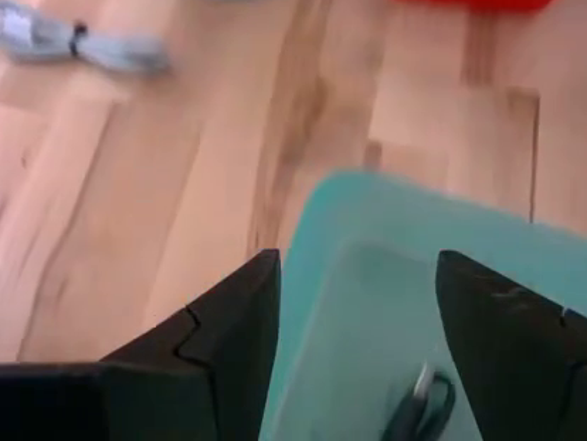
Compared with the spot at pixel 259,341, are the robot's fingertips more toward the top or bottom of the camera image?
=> Top
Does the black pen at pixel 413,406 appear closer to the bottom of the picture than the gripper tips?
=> Yep
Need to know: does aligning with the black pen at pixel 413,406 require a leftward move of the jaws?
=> Nope
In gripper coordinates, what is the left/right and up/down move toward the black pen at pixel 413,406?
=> 30 millimetres to the right and 99 millimetres down
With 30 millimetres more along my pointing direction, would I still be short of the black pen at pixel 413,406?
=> Yep
